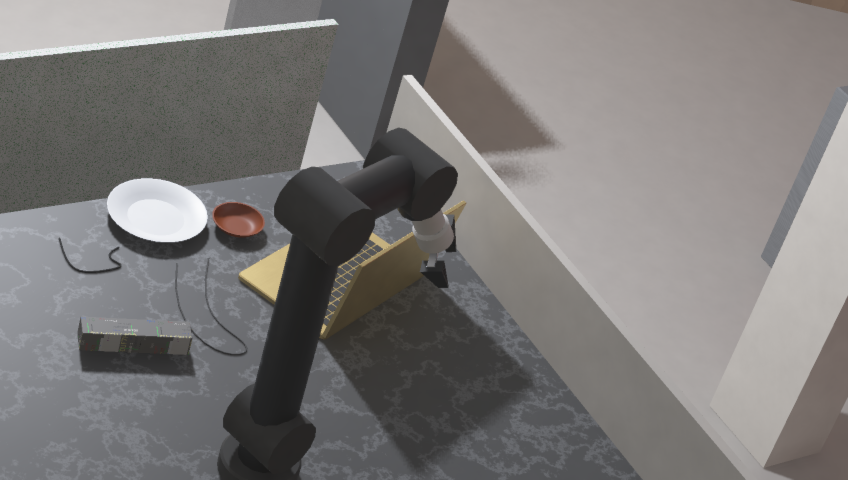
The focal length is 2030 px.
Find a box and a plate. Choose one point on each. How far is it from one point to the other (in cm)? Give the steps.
Box: pixel (134, 335), depth ≈ 344.3 cm
Plate: pixel (157, 210), depth ≈ 378.1 cm
Offset in the image plane ≈ 21.7 cm
Depth offset = 378.1 - 344.3 = 33.8 cm
Total distance = √(offset in the image plane² + depth offset²) = √(21.7² + 33.8²) = 40.2 cm
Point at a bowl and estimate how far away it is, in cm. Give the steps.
Location: (238, 219)
Edges: (213, 211), (262, 227)
Apparent span = √((262 - 213)² + (227 - 211)²) = 52 px
Physical span ≈ 9.7 cm
Depth = focal length × physical span / apparent span = 2030 × 9.7 / 52 = 378.7 cm
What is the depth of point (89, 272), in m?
3.599
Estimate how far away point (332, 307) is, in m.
3.673
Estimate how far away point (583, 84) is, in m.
6.340
